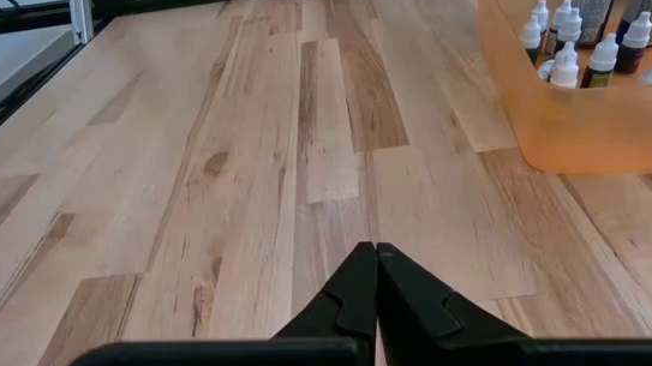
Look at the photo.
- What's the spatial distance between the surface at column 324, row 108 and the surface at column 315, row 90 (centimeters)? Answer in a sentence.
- Going straight from the surface at column 324, row 108 to the surface at column 315, row 90 covers 3.8cm.
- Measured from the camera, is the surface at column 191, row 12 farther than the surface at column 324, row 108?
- Yes.
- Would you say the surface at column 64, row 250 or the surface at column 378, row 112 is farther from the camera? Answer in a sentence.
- Measured from the camera, the farther of the surface at column 64, row 250 and the surface at column 378, row 112 is the surface at column 378, row 112.
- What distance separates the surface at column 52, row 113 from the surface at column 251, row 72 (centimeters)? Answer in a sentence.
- distance from the surface at column 52, row 113 to the surface at column 251, row 72 is roughly 21.6cm
